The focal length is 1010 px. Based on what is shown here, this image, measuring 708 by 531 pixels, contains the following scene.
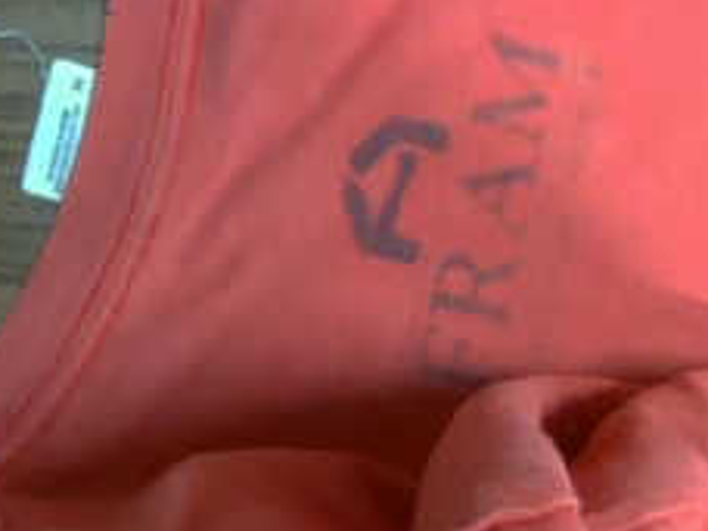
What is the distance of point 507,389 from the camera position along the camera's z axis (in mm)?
258

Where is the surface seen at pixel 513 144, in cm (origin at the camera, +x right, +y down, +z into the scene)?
(4.3, -3.2, 27.1)

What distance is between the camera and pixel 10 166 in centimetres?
24.7

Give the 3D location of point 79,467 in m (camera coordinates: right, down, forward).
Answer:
(-0.065, 0.048, 0.242)

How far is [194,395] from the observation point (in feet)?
0.82

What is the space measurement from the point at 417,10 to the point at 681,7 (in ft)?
0.26

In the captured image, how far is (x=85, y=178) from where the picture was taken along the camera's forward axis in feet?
0.80

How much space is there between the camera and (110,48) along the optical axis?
0.25m

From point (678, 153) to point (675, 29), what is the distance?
0.113 feet

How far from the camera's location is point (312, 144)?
259mm

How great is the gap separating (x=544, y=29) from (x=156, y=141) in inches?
4.19

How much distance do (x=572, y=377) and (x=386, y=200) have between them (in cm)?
7.0

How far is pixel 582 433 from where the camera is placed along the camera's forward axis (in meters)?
0.27

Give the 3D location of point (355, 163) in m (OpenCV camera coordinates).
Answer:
(0.001, -0.025, 0.262)

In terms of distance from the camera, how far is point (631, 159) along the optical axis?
280 mm

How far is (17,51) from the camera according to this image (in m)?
0.25
